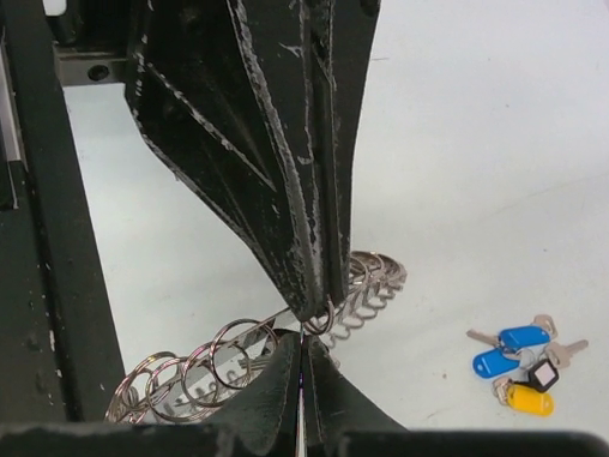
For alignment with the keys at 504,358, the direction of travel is right.
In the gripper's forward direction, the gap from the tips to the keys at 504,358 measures 0.13 meters.
